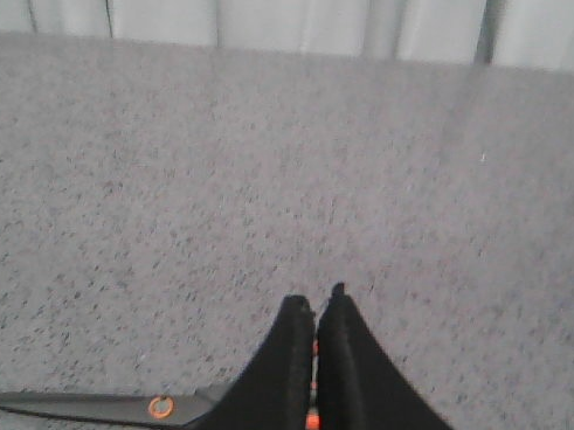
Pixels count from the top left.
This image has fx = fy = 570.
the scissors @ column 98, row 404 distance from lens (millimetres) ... 277
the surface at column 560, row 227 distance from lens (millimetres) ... 424
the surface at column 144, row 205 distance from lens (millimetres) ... 394
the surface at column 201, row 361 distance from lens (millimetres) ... 307
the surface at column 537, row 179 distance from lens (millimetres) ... 471
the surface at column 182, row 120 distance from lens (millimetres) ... 481
